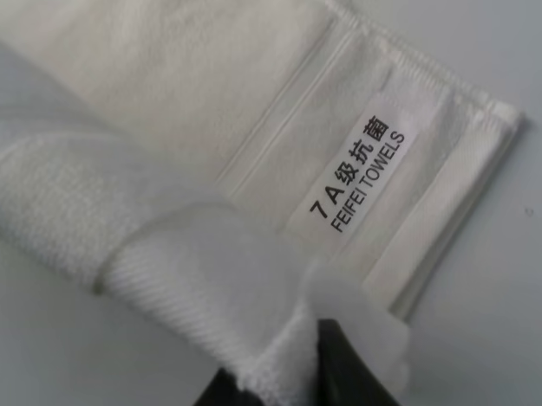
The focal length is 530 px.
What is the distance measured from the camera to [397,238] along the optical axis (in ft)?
0.882

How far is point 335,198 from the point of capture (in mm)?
270

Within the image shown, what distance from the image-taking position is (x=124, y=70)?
0.907 ft

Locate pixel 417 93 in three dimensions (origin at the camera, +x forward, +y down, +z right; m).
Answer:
(0.278, -0.057, 0.077)

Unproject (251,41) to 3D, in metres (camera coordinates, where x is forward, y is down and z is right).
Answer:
(0.280, -0.085, -0.010)

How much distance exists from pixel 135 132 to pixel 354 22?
12.9cm

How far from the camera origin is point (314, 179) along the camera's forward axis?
271 millimetres

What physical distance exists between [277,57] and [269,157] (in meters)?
0.053

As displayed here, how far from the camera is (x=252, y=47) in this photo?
27.9 cm

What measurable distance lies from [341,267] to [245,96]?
101 mm

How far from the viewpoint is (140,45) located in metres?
0.277

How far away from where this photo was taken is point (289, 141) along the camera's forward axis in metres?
0.273

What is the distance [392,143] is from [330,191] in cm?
4.1

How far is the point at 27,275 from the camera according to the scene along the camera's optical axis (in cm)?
26.5

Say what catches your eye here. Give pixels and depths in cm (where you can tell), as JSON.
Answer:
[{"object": "border band", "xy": [288, 116]}, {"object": "label", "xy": [360, 173], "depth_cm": 27.2}]
